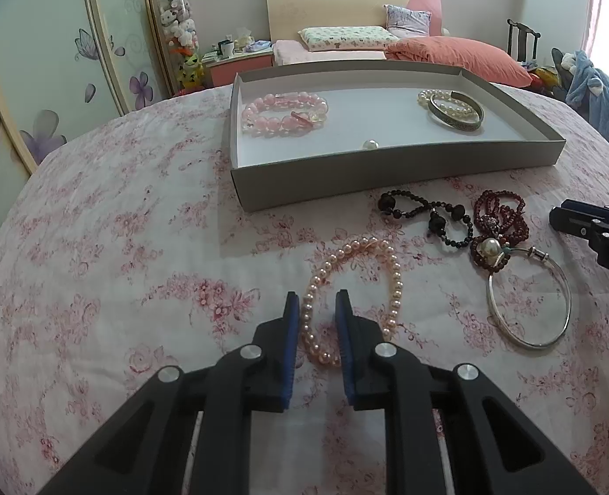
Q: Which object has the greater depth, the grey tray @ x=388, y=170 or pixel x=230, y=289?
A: The grey tray @ x=388, y=170
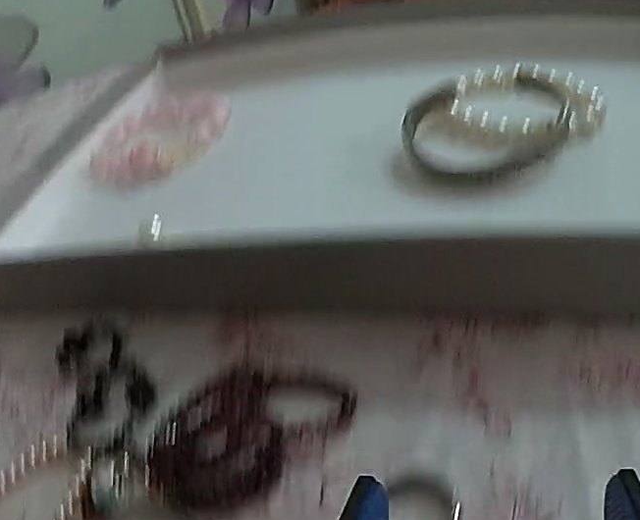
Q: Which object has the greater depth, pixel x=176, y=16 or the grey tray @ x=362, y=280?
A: Pixel x=176, y=16
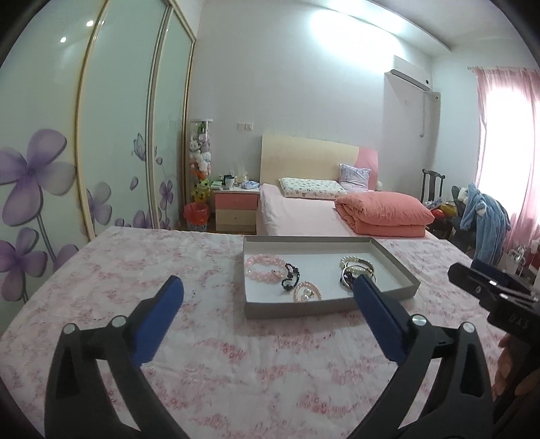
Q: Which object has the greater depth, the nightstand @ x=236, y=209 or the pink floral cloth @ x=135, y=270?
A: The nightstand
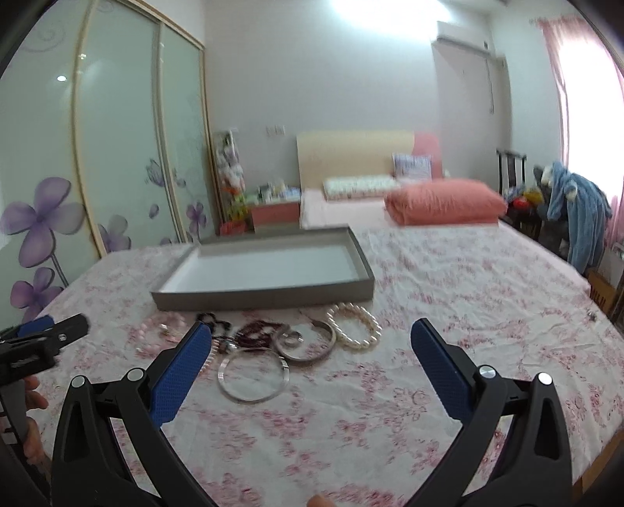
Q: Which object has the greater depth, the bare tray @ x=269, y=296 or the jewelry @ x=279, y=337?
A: The bare tray
